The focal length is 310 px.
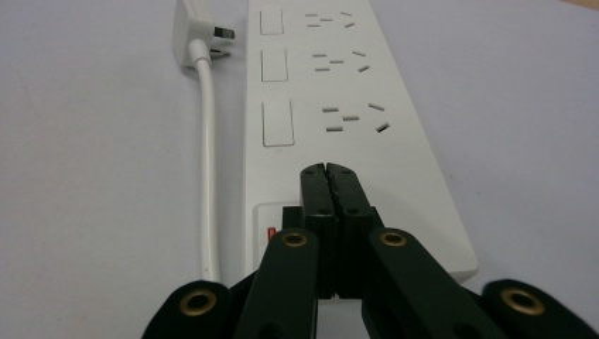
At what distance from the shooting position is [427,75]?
0.20m

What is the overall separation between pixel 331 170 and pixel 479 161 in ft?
0.36

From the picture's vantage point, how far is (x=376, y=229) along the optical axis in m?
0.07

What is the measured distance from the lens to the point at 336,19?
19.5 centimetres

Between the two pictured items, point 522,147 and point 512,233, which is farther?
point 522,147

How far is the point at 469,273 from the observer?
4.24 inches

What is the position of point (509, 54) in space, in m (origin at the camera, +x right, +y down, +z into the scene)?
(0.153, -0.084, 0.220)

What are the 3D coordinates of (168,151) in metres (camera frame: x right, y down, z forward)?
(-0.069, -0.010, 0.163)

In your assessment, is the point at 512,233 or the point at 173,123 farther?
the point at 173,123

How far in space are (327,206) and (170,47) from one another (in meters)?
0.19

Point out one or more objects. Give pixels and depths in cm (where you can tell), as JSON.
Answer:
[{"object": "round white cable", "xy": [208, 163]}, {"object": "blocky white plug", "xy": [198, 33], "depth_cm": 18.0}, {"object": "power strip", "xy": [332, 106], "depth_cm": 15.0}]

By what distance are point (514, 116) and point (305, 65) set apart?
0.429 feet

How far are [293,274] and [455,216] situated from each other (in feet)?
0.28

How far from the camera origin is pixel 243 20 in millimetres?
237

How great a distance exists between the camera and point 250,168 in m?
0.13

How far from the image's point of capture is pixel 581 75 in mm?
207

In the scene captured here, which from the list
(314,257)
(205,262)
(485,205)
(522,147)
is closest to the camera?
(314,257)

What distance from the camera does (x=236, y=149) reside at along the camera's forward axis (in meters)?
0.17
